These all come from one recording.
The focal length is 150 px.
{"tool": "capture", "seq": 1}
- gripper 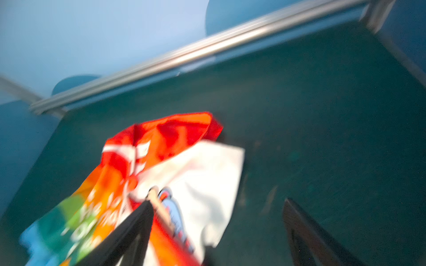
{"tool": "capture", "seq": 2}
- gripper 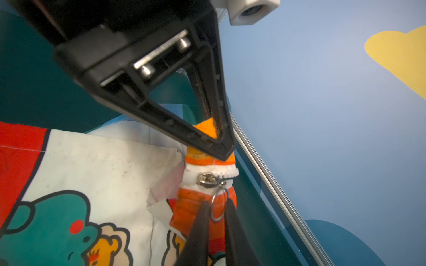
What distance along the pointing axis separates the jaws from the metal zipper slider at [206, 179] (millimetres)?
9
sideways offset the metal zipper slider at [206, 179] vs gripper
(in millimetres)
left: 4
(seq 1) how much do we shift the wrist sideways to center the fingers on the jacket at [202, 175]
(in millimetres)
left: 19
